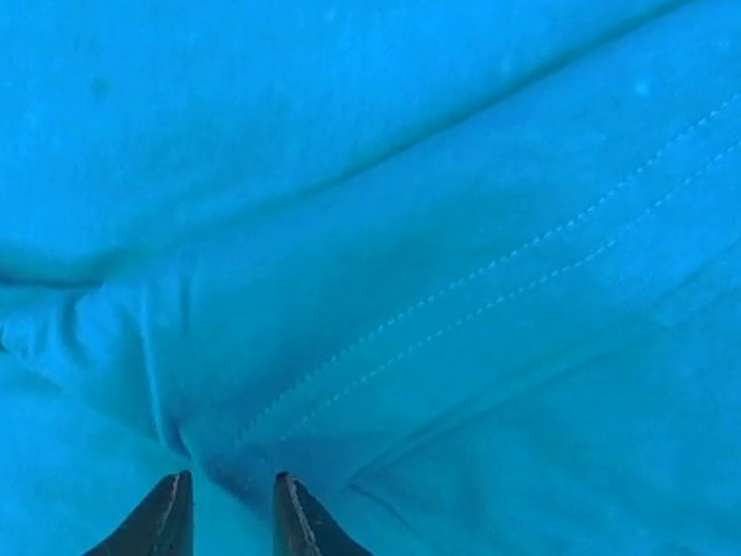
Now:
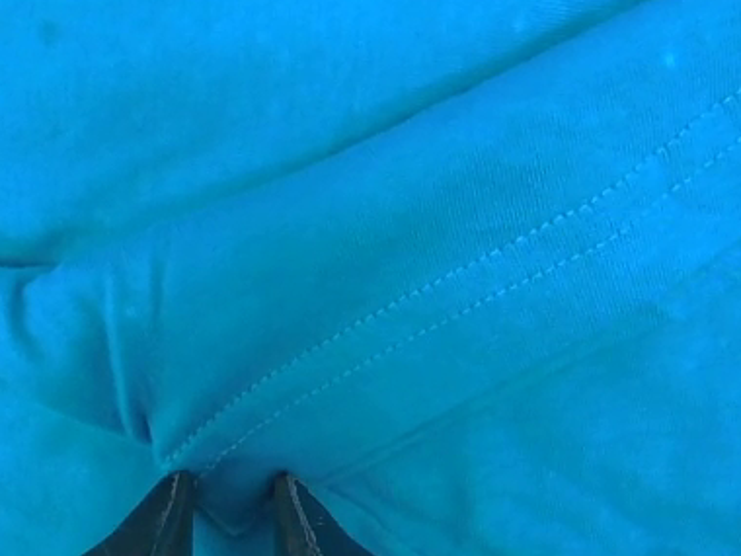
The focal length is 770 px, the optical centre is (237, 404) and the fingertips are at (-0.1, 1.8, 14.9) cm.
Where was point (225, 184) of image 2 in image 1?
[250, 210]
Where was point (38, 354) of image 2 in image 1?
[84, 359]
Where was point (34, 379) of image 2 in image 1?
[80, 382]
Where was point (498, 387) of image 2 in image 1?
[500, 389]
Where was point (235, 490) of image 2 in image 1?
[264, 486]
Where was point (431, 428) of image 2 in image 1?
[442, 429]
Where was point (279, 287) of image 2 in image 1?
[296, 302]
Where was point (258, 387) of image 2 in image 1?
[285, 395]
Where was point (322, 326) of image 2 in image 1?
[337, 336]
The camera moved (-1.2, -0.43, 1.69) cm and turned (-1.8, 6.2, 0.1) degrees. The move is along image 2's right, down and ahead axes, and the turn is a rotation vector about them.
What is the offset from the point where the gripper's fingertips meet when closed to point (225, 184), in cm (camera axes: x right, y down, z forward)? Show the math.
In image 1: (250, 210)
Lens distortion: small
Corrected for the turn = (250, 210) rotated by (1.8, -6.2, -0.1) degrees = (166, 183)
Disparity in x = 166 - 225 = -59 px
Pixels from centre = 166 - 237 = -71 px
Depth = (focal length × move right - pixels from centre × move ahead) / disparity = (770 × (-1.2) - (-71) × 1.69) / (-59) = (-924 - (-119.99)) / (-59) = -804.01 / (-59) = 13.6 cm
Right of the camera = (x - centre x) × depth / focal length = (225 - 237) × 13.6 / 770 = -0.2 cm
Down from the camera = (y - centre y) × depth / focal length = (184 - 404) × 13.6 / 770 = -3.9 cm
Offset = (right, down, depth) - fingertips = (-0.2, -3.9, 13.6) - (-0.1, 1.8, 14.9) = (-0.1, -5.7, -1.3) cm
Between the fingers? no
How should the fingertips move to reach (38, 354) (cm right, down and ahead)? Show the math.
In image 1: (84, 359)
Lens distortion: small
Corrected for the turn = (84, 359) rotated by (1.8, -6.2, -0.1) degrees = (-5, 333)
Disparity in x = -5 - 38 = -43 px
Pixels from centre = -5 - 237 = -242 px
Depth = (focal length × move right - pixels from centre × move ahead) / disparity = (770 × (-1.2) - (-242) × 1.69) / (-43) = (-924 - (-408.98)) / (-43) = -515.02 / (-43) = 12.0 cm
Right of the camera = (x - centre x) × depth / focal length = (38 - 237) × 12.0 / 770 = -3.1 cm
Down from the camera = (y - centre y) × depth / focal length = (354 - 404) × 12.0 / 770 = -0.8 cm
Offset = (right, down, depth) - fingertips = (-3.1, -0.8, 12.0) - (-0.1, 1.8, 14.9) = (-3.0, -2.6, -2.9) cm
Between the fingers? no
